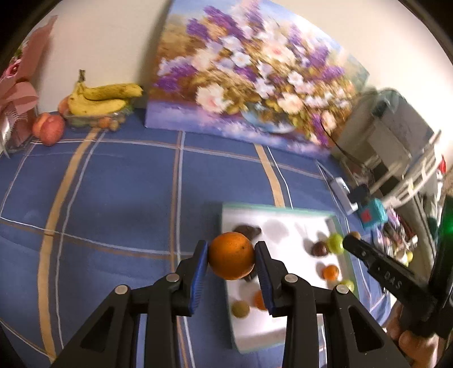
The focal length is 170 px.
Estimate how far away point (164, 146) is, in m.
0.346
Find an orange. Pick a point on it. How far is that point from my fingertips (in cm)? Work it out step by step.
Where the fingertips would meet: pixel (228, 244), depth ≈ 13.1 cm
Orange: pixel (231, 255), depth ≈ 11.1 cm
Ahead = object depth - fingertip depth = 11.1 - 13.1 = -2.0 cm
Right of the fingertips ≈ 0.2 cm
Down from the fingertips ≈ 0.3 cm
Total distance = √(ahead² + right² + down²) = √((-2.0)² + 0.2² + 0.3²) = 2.0 cm
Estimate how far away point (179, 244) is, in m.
0.246
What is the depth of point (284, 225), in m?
0.332
